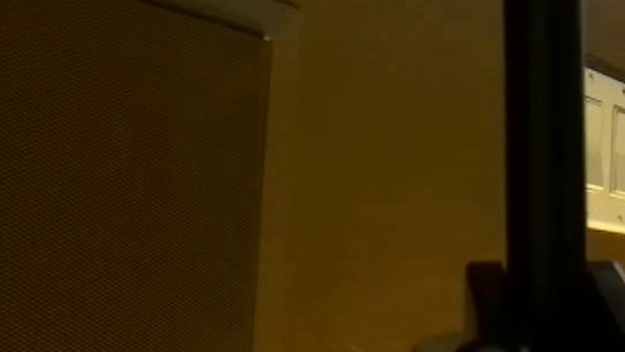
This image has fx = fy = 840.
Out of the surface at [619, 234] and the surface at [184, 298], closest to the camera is the surface at [184, 298].
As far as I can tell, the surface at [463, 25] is 51.0 cm from the camera.
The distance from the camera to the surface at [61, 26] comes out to 34.9 cm.
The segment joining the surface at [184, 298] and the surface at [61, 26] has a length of 12.6 cm.
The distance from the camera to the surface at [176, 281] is 37.7 cm.
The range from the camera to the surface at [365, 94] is 45.7 cm.
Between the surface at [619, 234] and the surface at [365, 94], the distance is 27.6 cm.
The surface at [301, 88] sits 43.0 cm from the camera.
